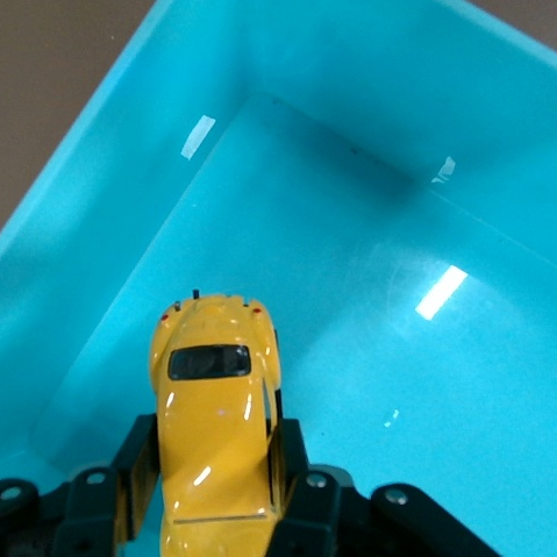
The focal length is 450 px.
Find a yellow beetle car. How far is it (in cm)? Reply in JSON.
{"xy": [215, 371], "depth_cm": 14.6}
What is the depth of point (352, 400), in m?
0.219
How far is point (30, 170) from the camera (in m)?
0.232
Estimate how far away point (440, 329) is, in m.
0.221
